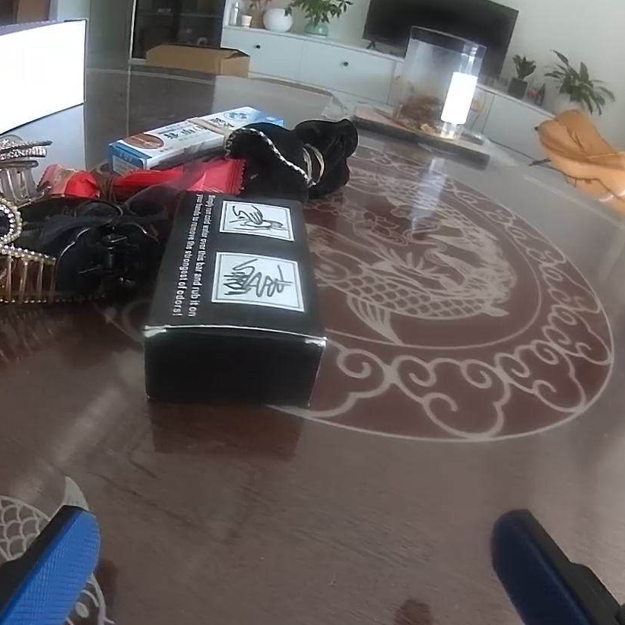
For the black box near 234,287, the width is 5.4 centimetres.
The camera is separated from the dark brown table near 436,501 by 14.9 centimetres.
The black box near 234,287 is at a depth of 15.4 centimetres.
